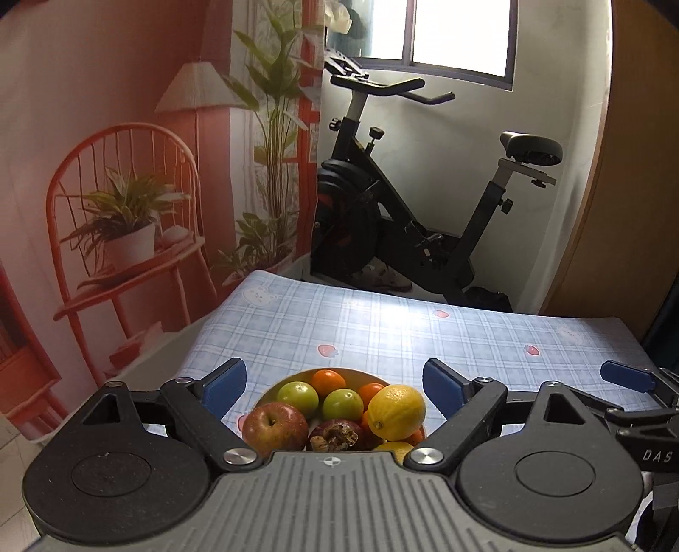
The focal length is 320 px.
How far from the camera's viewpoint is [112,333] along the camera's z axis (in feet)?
2.104

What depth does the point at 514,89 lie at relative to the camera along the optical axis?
886 millimetres

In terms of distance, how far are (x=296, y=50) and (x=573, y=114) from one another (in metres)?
1.022

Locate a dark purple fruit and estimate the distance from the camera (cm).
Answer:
[338,433], 26.5 cm

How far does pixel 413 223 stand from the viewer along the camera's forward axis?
95.2 cm

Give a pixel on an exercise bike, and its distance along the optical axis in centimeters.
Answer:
(382, 212), 120.2 centimeters

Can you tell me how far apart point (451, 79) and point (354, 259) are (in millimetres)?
857

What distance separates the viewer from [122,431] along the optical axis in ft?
0.191

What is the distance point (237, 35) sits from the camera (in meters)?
0.596

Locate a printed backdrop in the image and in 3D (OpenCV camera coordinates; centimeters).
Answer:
[127,170], at (-44.0, -25.0, 54.3)

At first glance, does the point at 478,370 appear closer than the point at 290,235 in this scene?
Yes

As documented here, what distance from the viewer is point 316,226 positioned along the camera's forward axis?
1.291m

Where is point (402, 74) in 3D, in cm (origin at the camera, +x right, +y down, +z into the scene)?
(29.2, -89.1, 109.2)

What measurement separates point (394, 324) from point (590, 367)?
37.7cm

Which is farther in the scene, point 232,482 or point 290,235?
point 290,235

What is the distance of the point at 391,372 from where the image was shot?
1.358 ft

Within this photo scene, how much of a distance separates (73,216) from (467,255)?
1.135 m

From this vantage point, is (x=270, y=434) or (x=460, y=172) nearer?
(x=270, y=434)

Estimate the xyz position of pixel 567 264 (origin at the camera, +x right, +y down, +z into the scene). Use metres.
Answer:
(0.539, -0.053, 0.585)

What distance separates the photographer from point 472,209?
1212 millimetres
